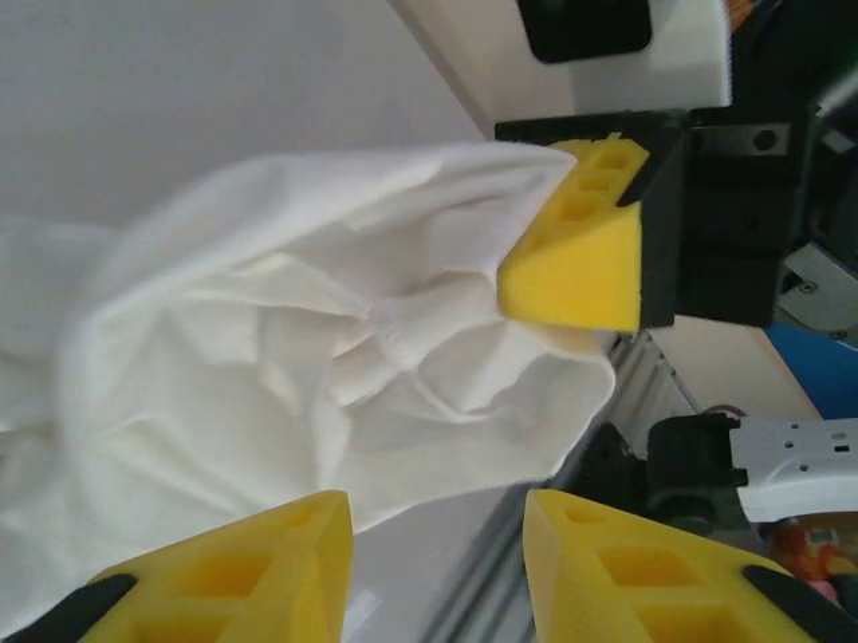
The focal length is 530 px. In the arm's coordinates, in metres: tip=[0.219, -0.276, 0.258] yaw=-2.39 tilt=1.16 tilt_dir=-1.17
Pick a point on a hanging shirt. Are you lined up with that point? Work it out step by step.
Hanging shirt: at (310, 348)
Where the gripper would land if it went straight down: (137, 612)
Offset right in the picture ≈ -0.008 m, ignoring height (the point only appears right of the landing spot because of the viewpoint)
Offset up in the picture ≈ 0.056 m
Picture right, in the arm's axes = (cos(yaw), sin(yaw)) = (cos(-2.39), sin(-2.39)) = (-0.731, -0.683)
Picture up, in the arm's axes = (-sin(yaw), cos(yaw)) = (0.683, -0.731)
Move = offset right × picture right + offset up × picture up = -0.008 × (-0.731, -0.683) + 0.056 × (0.683, -0.731) = (0.044, -0.035) m
Target = tip + move = (0.219, -0.276) + (0.044, -0.035) = (0.263, -0.311) m
Distance to move = √(0.044² + (-0.035)²) = 0.056 m
Lined up (within 0.02 m)? 0.056 ≥ 0.02, so no
